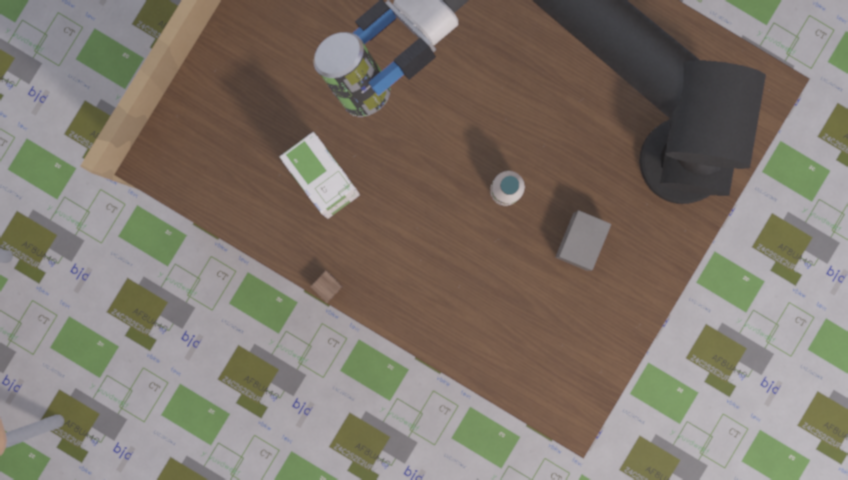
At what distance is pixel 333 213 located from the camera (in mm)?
2266

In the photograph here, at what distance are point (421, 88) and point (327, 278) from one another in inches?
13.83

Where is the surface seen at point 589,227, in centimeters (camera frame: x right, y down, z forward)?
(26.5, -2.0, 221.6)

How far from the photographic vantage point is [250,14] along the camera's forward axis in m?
2.295

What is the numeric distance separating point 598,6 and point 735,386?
1461 mm

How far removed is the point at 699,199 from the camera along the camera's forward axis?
225.4 cm

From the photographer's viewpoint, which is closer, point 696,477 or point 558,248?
point 558,248

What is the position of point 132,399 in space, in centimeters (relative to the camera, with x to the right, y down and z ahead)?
(-64.2, 35.1, 305.0)

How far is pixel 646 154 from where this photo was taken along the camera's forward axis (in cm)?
225.5

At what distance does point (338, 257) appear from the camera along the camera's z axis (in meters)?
2.282

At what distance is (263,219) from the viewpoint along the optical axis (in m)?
2.283

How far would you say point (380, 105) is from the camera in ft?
6.418

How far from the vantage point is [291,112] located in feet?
7.512

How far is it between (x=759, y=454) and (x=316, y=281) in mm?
1285

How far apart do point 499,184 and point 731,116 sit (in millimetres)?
550

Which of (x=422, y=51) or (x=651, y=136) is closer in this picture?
(x=422, y=51)
